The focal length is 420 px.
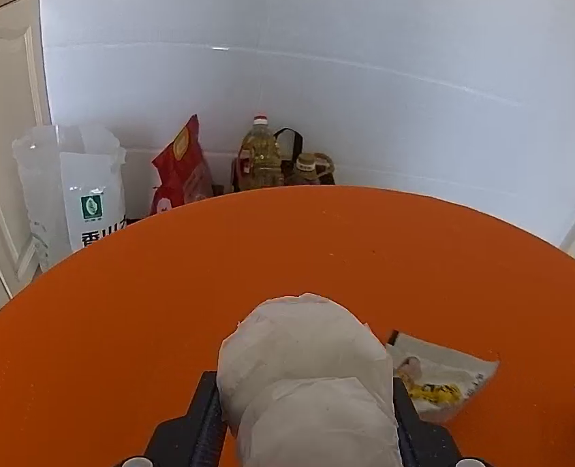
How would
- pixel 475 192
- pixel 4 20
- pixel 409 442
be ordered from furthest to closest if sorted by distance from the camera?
pixel 475 192, pixel 4 20, pixel 409 442

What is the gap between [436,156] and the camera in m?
0.786

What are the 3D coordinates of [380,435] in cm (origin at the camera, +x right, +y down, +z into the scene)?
(1.9, 4.2, 8.1)

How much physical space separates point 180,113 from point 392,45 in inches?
15.92

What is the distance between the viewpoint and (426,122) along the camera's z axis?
2.432 ft

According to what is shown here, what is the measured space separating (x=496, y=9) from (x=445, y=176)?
35.2 cm

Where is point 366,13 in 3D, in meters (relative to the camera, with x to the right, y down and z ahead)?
(0.126, -0.360, 0.622)

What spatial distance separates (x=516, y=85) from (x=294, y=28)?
40.6 centimetres

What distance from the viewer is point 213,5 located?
2.074 ft

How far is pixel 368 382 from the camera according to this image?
0.320 ft

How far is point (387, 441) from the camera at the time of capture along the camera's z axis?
8.0 centimetres

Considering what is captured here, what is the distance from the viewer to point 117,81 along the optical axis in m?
0.732

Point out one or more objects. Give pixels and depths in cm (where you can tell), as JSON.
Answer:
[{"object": "white wad", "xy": [319, 450], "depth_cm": 7.9}, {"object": "orange table", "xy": [94, 348]}]

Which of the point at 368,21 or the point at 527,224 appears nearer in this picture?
the point at 368,21

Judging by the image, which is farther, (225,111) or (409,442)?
(225,111)

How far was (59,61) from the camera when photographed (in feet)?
2.310

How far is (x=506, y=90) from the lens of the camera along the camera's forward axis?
0.674 metres

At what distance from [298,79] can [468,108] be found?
312 millimetres
